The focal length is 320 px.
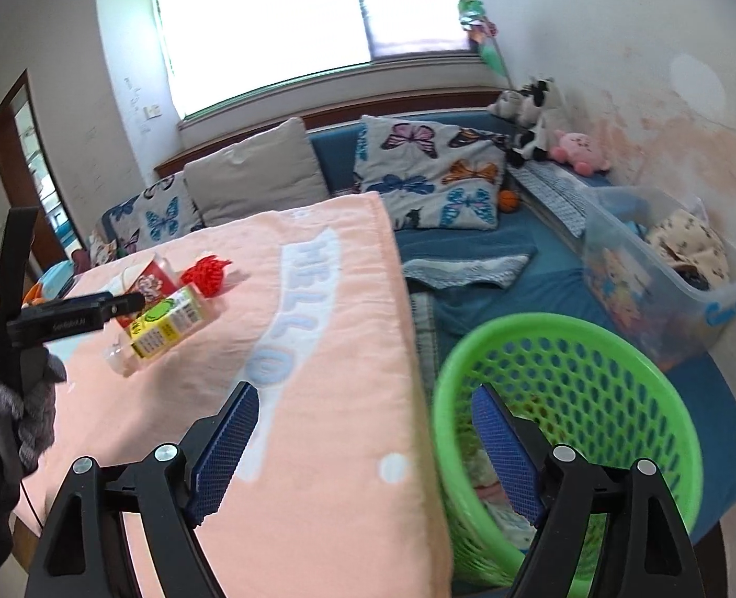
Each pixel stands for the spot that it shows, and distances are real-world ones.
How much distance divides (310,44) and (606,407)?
224.1 centimetres

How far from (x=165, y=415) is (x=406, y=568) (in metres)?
0.274

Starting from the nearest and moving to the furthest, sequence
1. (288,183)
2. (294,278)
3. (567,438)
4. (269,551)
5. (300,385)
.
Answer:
(269,551) < (300,385) < (567,438) < (294,278) < (288,183)

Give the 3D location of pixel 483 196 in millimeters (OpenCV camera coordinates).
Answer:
(414, -368, 1068)

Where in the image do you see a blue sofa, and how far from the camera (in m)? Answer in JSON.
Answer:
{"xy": [467, 257], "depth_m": 0.927}

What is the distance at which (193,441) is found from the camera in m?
0.078

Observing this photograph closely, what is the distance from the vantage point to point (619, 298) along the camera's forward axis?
0.564 metres

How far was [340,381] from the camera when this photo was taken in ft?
0.924

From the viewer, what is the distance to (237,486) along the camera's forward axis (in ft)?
0.691

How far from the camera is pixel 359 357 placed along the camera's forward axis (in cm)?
29.9

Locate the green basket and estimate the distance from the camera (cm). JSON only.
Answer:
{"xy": [572, 435], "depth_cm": 31.5}

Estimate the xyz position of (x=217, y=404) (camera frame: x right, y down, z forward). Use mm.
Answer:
(-148, 104, 282)

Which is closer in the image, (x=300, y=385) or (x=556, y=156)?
(x=300, y=385)

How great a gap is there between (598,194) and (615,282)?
22.8cm

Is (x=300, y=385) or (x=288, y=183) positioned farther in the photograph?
(x=288, y=183)

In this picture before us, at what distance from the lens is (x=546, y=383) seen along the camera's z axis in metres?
0.319

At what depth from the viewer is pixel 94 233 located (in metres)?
1.385

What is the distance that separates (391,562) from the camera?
15.4cm

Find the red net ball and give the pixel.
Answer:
(208,272)

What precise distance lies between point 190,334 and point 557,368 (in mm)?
448

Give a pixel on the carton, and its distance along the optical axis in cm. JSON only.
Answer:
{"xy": [169, 325], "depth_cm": 34.7}

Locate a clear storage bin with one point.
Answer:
(666, 272)
